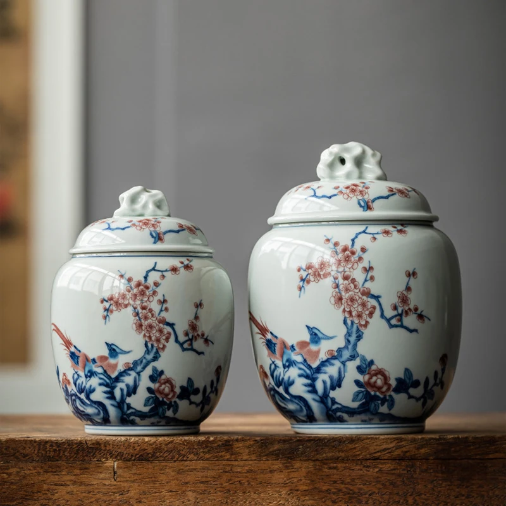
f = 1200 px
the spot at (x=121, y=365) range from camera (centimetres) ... 94
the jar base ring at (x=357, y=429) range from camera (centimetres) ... 95
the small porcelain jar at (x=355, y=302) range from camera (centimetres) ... 93
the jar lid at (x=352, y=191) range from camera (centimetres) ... 95
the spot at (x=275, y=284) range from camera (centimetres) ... 95
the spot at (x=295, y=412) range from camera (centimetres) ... 96
